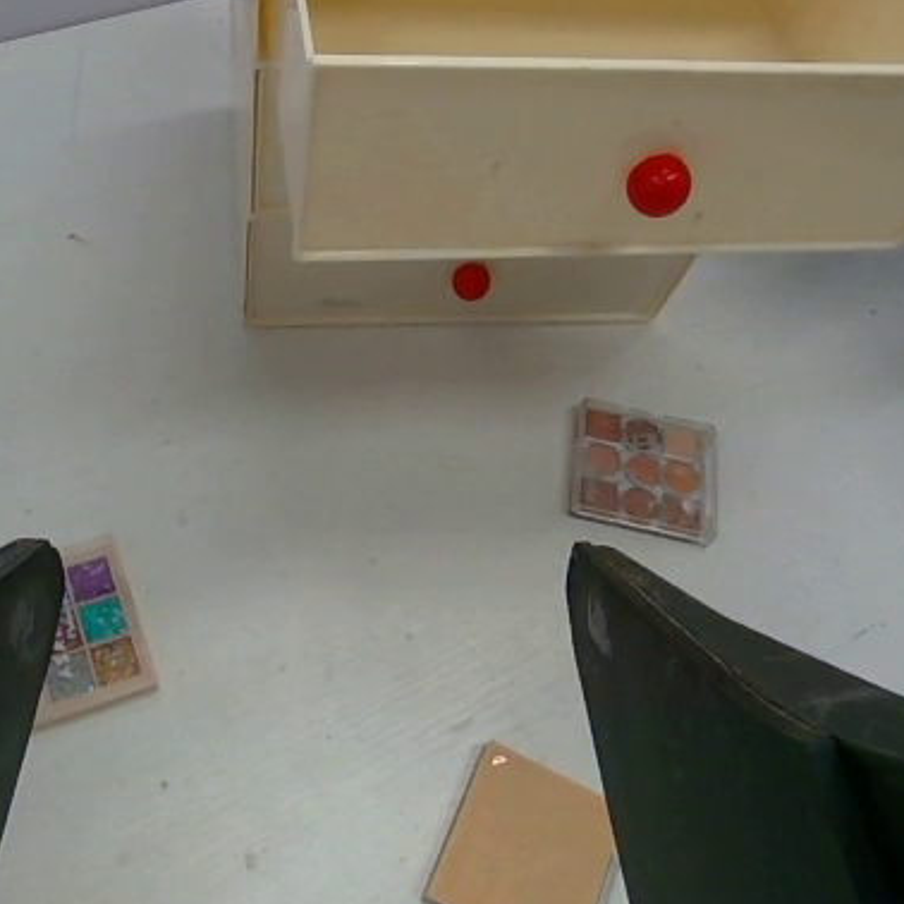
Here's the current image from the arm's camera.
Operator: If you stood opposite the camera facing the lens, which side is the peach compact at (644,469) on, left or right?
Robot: left
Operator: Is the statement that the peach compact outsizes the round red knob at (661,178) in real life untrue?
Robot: no
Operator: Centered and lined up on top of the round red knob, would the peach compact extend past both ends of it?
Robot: yes
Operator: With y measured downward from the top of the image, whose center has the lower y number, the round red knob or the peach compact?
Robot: the round red knob
